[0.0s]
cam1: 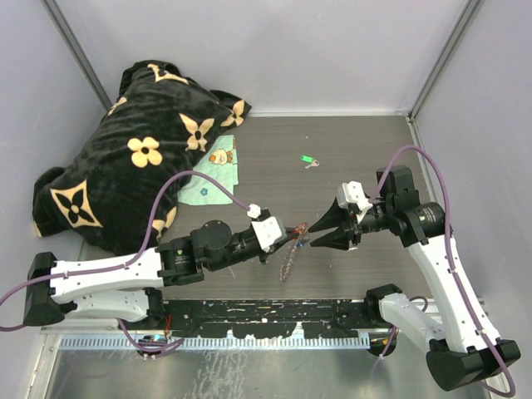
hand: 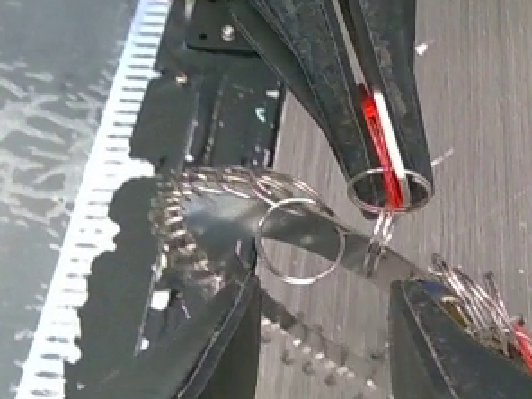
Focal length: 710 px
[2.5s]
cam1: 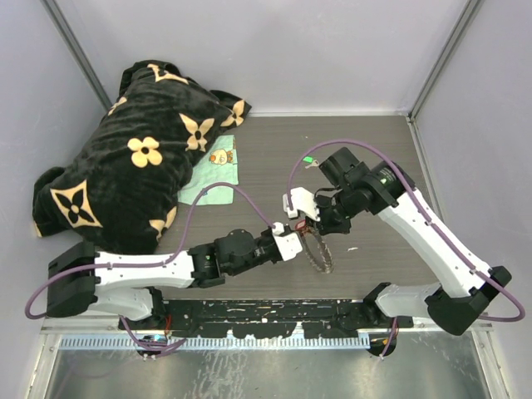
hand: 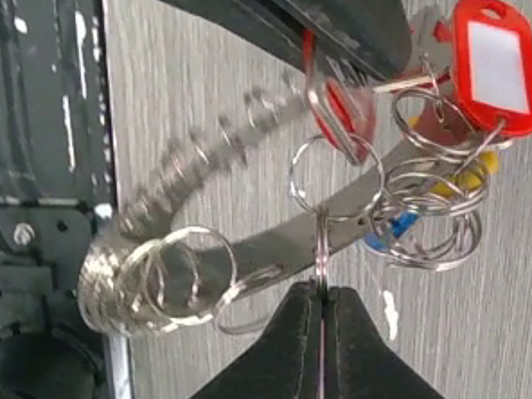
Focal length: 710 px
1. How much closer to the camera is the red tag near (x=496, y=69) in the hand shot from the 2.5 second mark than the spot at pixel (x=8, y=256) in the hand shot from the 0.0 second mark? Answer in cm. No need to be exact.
33 cm
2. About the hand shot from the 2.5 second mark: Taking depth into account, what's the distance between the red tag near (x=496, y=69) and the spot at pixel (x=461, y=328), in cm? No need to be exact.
27 cm
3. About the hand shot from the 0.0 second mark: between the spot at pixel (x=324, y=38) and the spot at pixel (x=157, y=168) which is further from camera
the spot at pixel (x=157, y=168)
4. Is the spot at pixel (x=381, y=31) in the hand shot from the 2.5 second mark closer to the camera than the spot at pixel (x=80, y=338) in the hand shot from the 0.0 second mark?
yes
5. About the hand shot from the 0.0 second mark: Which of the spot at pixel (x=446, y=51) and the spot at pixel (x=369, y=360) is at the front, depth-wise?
the spot at pixel (x=369, y=360)
